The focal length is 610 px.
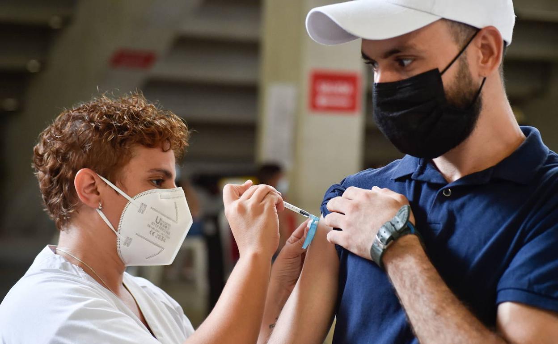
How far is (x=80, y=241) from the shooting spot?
1648 millimetres

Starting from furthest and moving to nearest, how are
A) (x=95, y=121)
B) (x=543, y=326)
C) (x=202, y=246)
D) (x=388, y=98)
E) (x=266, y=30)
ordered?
(x=202, y=246), (x=266, y=30), (x=95, y=121), (x=388, y=98), (x=543, y=326)

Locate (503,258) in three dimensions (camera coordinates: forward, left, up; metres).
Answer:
(1.09, -0.40, -0.16)

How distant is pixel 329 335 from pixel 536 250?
3158 mm

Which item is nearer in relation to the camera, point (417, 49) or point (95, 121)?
point (417, 49)

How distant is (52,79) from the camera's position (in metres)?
5.88

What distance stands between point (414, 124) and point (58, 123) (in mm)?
1012

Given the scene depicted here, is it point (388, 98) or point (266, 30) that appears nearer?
point (388, 98)

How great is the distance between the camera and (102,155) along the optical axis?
1.64 metres

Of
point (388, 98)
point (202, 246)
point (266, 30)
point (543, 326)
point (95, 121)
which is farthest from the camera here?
point (202, 246)

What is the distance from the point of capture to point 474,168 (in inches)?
46.9

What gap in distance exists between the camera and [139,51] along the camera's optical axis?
5.39m

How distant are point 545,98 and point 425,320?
7187 millimetres

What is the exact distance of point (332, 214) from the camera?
4.09ft

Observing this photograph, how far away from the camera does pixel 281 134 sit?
473cm

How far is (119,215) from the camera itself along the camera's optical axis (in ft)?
5.51

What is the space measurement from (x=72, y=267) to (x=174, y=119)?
52cm

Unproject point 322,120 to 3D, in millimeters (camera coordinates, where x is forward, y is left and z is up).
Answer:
(4660, -334, 396)

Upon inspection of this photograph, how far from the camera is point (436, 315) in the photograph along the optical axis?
1.05m

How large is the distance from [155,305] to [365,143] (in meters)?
6.42

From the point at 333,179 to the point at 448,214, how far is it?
3.52 meters

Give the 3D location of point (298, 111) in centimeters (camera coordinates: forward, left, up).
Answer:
(467, -15, 47)
